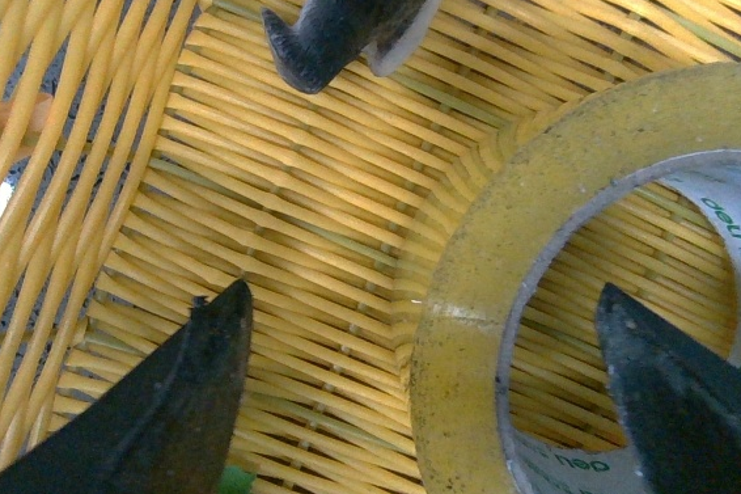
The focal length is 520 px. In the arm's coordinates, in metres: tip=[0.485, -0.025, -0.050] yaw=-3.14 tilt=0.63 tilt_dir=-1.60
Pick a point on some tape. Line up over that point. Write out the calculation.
Tape: at (703, 129)
Going straight down, the gripper lands at: (422, 300)
Gap right in the image ≈ 0.044 m
Gap up in the image ≈ 0.030 m
Image right, in the arm's axes = (cos(yaw), sin(yaw)) = (cos(-3.14), sin(-3.14)) = (-1.000, -0.002)
Image up, in the arm's axes = (-sin(yaw), cos(yaw)) = (0.002, -1.000)
Move = gap right × image right + gap up × image up = 0.044 × (-1.000, -0.002) + 0.030 × (0.002, -1.000) = (-0.044, -0.030) m
Goal = tip + move = (0.485, -0.025) + (-0.044, -0.030) = (0.441, -0.055) m
Length of the move = √((-0.044)² + (-0.030)²) = 0.053 m
Lined up to begin with (within 0.02 m)? 0.053 ≥ 0.02, so no
